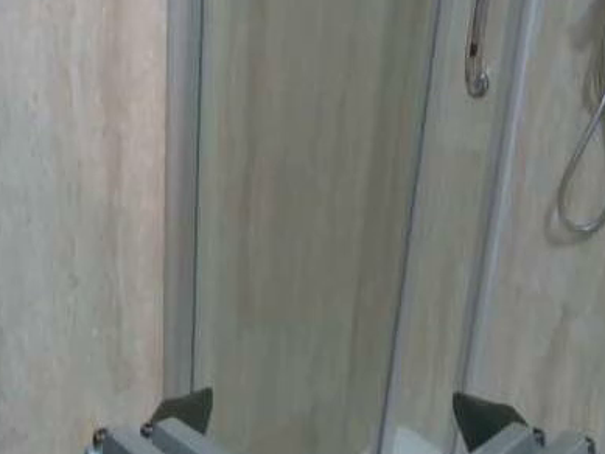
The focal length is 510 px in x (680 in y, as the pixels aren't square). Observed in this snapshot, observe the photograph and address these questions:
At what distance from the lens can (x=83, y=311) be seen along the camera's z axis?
64.8 centimetres

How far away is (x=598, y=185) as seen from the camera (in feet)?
3.38

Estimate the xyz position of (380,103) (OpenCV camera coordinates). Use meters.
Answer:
(0.076, -0.090, 0.496)

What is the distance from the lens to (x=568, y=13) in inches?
40.71

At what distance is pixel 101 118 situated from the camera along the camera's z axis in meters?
0.61

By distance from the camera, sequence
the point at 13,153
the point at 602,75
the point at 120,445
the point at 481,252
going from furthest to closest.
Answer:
the point at 602,75
the point at 13,153
the point at 481,252
the point at 120,445

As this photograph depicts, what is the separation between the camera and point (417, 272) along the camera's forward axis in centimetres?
49.5

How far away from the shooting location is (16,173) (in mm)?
557

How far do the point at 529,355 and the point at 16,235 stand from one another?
40.49 inches

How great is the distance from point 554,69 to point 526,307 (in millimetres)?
391

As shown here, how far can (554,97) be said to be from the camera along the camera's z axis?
1.06 m

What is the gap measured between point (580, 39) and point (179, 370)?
91.4 cm

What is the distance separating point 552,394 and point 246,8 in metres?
0.93

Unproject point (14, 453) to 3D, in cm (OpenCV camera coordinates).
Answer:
(-35.4, 20.9, 62.1)

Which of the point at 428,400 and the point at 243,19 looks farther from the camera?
the point at 243,19

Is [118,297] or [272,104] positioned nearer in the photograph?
[272,104]

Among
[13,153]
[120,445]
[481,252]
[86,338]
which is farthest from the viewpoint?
[86,338]

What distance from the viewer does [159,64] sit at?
25.60 inches

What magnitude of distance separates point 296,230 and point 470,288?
204 mm

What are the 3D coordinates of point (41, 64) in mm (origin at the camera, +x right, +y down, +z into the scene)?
(-283, -132, 552)

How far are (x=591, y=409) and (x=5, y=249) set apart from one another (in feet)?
3.63

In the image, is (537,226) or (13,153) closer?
(13,153)

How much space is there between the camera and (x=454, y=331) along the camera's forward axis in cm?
50.2
